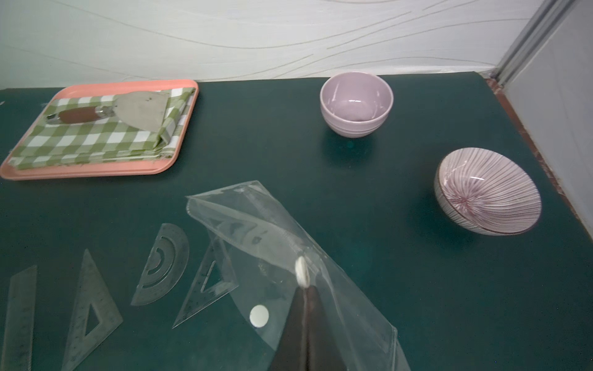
Q1. Please tell me the depth of the spot at <181, 131> as seen from the camera.
[a] 18.1 centimetres
[b] 39.1 centimetres
[c] 183.6 centimetres
[d] 84.8 centimetres
A1. [b] 39.1 centimetres

Q2. So which is further, the spot at <136, 152> or the spot at <519, 346>?
[a] the spot at <136, 152>
[b] the spot at <519, 346>
A2. [a] the spot at <136, 152>

Q3. For the spot at <160, 90> and the spot at <482, 132>, which is farther from the camera?
[a] the spot at <160, 90>
[b] the spot at <482, 132>
A3. [a] the spot at <160, 90>

Q4. What depth would a depth sensor at the camera report for the spot at <340, 165>?
[a] 21.4 centimetres
[b] 7.8 centimetres
[c] 12.9 centimetres
[d] 35.6 centimetres
A4. [d] 35.6 centimetres

Q5. At what distance from the camera does the spot at <131, 216> appear?
[a] 16.9 centimetres
[b] 8.8 centimetres
[c] 32.4 centimetres
A5. [c] 32.4 centimetres

